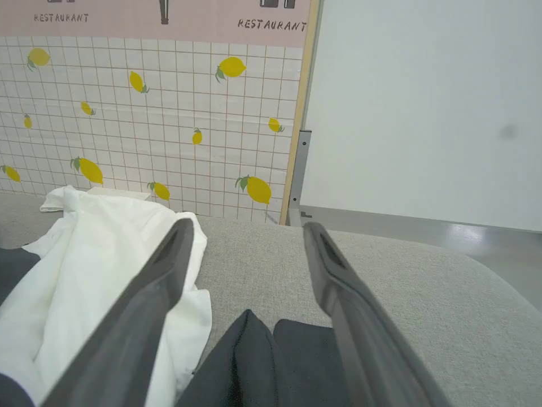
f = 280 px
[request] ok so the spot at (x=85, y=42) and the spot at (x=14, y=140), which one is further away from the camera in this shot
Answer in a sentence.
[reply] The spot at (x=14, y=140) sits farther back.
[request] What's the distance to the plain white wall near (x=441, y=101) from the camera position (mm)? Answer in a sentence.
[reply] The camera is 970 mm from the plain white wall near (x=441, y=101).
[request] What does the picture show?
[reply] A gripper is over a grey surface with a white cloth and a dark cloth on it, in front of a patterned backdrop and a plain pale wall.
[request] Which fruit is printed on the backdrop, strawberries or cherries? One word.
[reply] Lemons
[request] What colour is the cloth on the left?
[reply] White
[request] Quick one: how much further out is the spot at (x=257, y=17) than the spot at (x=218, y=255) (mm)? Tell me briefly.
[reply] 379 mm more distance.
